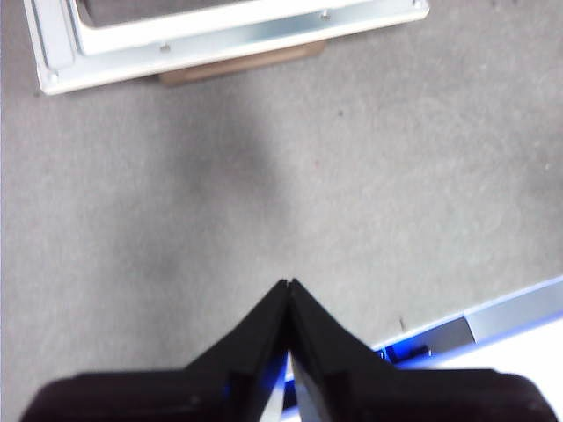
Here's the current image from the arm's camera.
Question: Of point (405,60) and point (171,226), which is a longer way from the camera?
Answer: point (405,60)

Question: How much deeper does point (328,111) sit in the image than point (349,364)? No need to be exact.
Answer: 10 inches

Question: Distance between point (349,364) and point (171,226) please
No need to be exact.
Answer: 9 inches

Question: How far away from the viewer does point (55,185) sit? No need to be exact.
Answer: 12 inches

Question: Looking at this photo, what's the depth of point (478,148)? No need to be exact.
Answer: 14 inches

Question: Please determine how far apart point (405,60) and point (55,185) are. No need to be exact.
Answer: 12 inches

